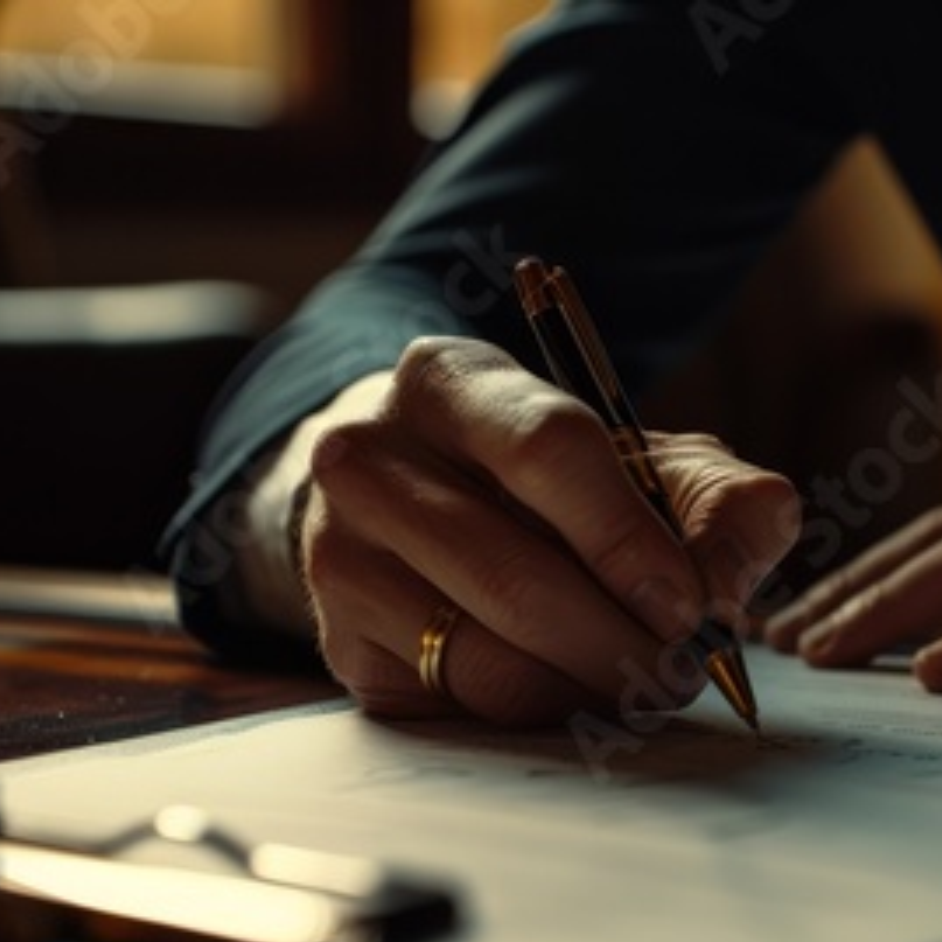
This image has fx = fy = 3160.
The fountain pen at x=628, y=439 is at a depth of 0.723 m.
